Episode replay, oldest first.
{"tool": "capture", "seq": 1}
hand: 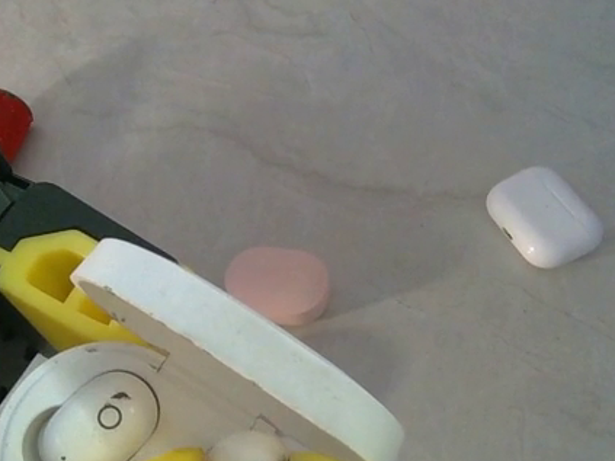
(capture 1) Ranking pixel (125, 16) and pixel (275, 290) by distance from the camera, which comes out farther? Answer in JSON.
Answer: {"answer": "pixel (125, 16)"}
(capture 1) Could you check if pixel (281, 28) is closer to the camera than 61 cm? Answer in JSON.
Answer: {"answer": true}
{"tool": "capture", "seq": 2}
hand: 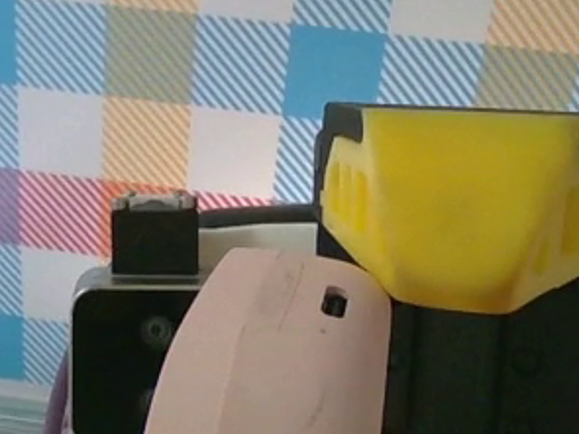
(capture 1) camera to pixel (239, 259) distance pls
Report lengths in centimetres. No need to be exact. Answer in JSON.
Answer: {"answer_cm": 33}
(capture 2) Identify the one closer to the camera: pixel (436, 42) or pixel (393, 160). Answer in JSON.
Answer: {"answer": "pixel (393, 160)"}
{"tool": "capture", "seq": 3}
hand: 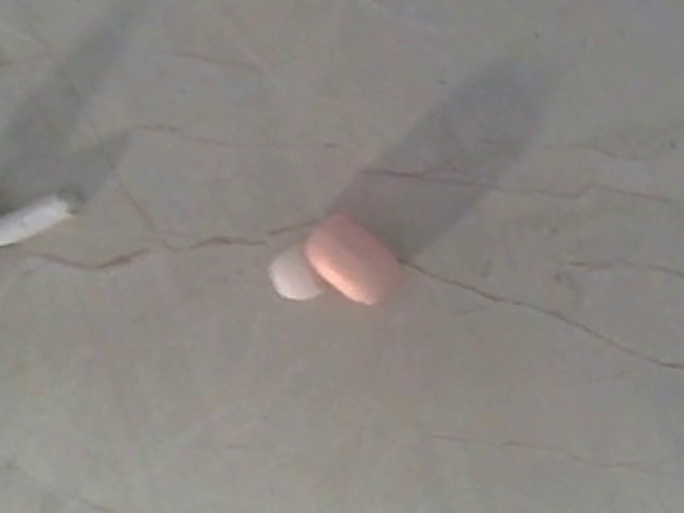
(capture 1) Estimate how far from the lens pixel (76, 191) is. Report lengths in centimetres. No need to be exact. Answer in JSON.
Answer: {"answer_cm": 39}
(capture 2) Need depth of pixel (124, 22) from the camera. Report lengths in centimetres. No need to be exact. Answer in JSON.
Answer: {"answer_cm": 71}
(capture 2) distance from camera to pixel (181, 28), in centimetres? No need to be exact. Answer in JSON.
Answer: {"answer_cm": 71}
